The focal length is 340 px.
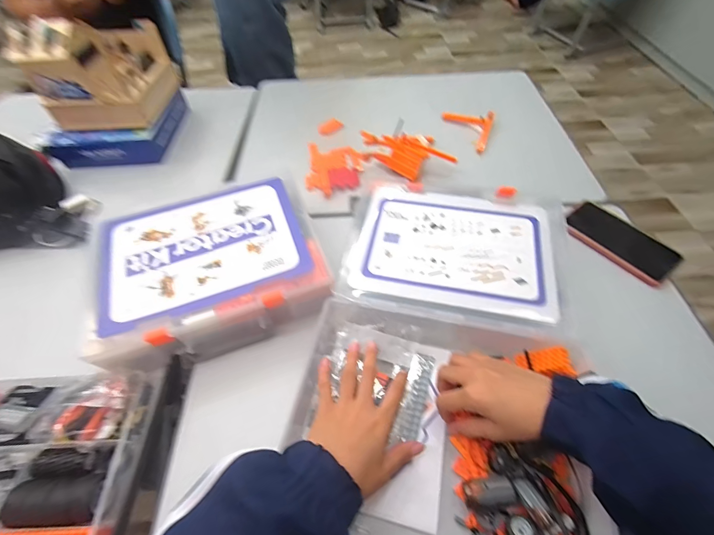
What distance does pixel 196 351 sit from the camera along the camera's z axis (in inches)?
17.34

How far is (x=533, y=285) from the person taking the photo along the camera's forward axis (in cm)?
44.2

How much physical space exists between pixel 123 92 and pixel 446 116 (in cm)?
64.4

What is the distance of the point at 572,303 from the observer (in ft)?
1.819

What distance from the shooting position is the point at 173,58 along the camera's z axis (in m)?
1.235

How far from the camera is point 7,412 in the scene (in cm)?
39.5

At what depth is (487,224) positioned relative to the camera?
1.653 ft

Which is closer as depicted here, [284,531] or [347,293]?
[284,531]

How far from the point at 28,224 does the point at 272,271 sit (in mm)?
443

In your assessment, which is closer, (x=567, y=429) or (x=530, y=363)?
(x=567, y=429)

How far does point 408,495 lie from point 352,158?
57.1 cm

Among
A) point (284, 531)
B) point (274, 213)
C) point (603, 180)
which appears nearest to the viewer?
point (284, 531)

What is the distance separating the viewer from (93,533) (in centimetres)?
32.4

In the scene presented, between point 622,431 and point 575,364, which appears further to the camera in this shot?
point 575,364

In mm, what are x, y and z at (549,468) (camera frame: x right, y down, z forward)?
(205, 214, 363)

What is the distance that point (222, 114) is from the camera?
0.779 metres

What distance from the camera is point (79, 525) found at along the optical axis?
0.326m

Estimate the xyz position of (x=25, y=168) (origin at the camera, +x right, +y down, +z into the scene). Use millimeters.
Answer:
(-573, -172, 587)

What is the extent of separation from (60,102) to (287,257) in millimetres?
574

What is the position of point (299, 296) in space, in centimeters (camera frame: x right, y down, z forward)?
(-7.4, 3.7, 43.3)

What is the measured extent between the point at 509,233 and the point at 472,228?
0.168 ft

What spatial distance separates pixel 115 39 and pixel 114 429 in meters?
0.748

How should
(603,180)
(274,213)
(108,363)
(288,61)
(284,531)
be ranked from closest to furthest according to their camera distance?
(284,531) → (108,363) → (274,213) → (288,61) → (603,180)
